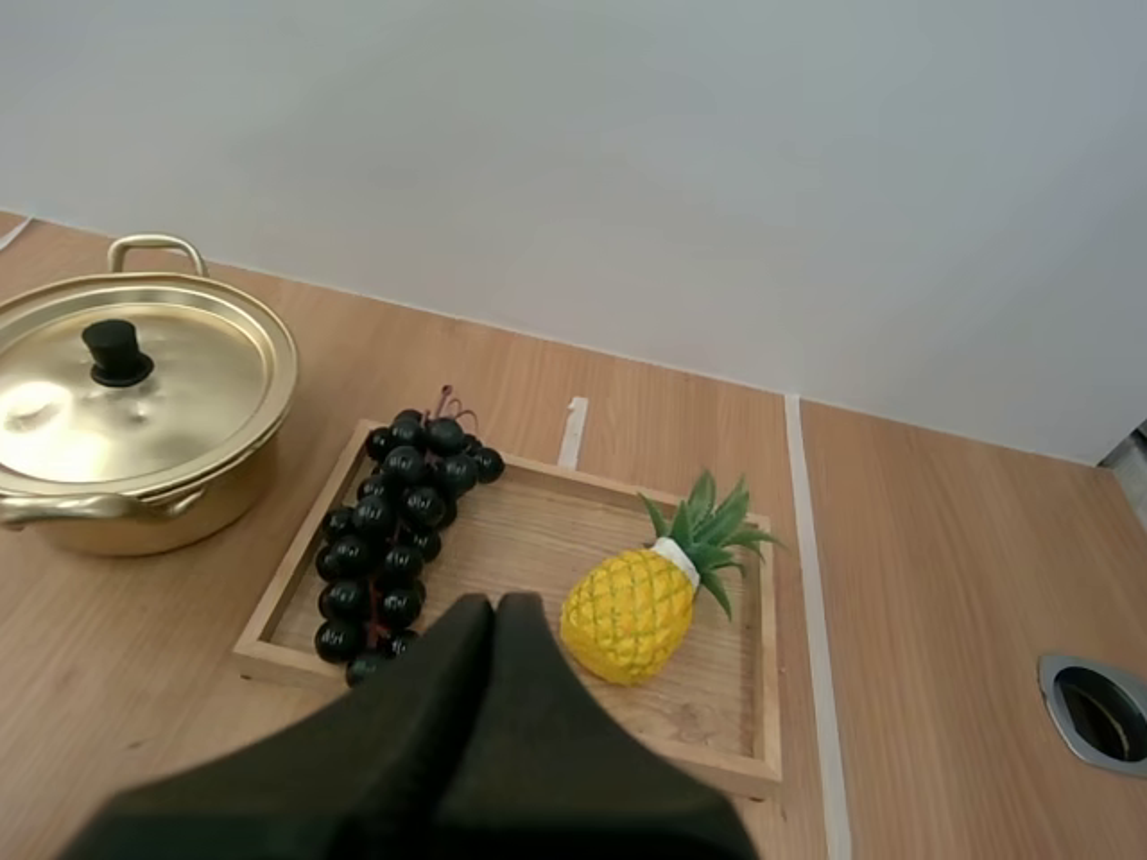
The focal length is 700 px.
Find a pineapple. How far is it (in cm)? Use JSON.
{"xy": [628, 617], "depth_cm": 32.3}
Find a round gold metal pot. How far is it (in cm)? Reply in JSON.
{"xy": [149, 380], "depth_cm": 35.3}
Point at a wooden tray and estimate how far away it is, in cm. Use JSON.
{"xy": [531, 529], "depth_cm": 41.7}
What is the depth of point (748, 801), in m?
0.338
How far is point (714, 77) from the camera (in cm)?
40.2
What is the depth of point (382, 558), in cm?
34.4
